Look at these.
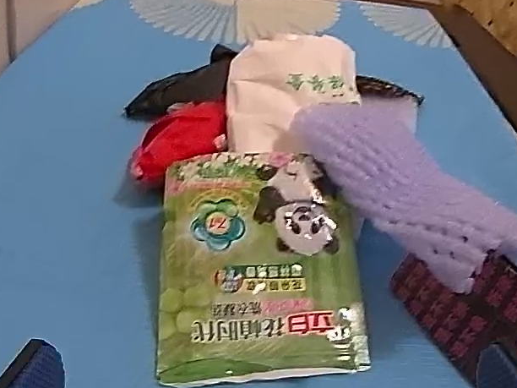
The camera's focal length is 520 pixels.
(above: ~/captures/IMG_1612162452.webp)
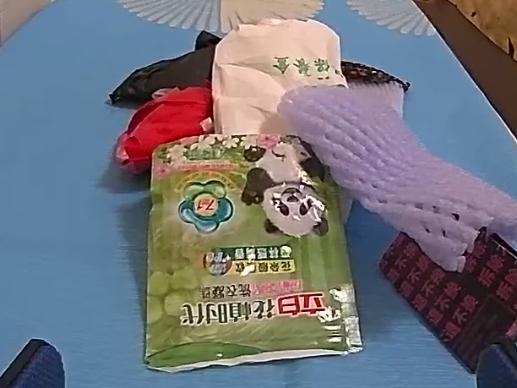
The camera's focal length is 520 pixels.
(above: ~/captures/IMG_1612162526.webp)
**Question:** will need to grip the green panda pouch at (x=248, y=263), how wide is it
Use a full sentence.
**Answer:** Width-wise, the green panda pouch at (x=248, y=263) comes in at 9.9 centimeters.

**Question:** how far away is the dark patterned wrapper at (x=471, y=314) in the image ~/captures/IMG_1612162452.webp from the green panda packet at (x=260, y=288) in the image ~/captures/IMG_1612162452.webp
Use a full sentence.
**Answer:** The direct distance between the green panda packet at (x=260, y=288) in the image ~/captures/IMG_1612162452.webp and the dark patterned wrapper at (x=471, y=314) in the image ~/captures/IMG_1612162452.webp works out to 10.2 centimeters.

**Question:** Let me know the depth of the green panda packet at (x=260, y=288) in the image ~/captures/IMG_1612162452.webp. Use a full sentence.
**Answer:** The camera sees the green panda packet at (x=260, y=288) in the image ~/captures/IMG_1612162452.webp at a depth of 24.8 centimeters.

